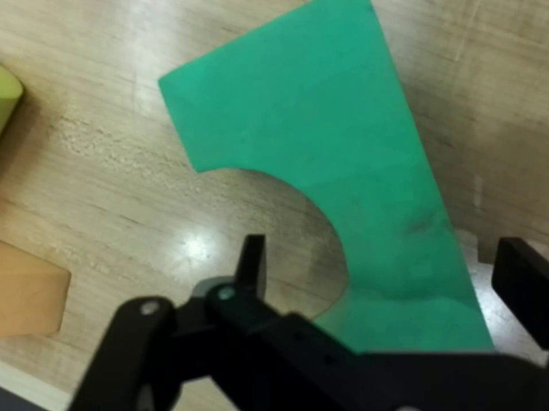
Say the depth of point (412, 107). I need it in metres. Somewhere near 0.164m.
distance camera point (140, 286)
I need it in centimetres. 21.7cm from the camera.
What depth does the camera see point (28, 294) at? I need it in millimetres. 218mm.
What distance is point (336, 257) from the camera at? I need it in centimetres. 18.5cm or so.
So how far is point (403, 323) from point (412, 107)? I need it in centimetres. Around 8.4cm.
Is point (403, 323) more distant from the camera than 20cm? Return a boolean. False
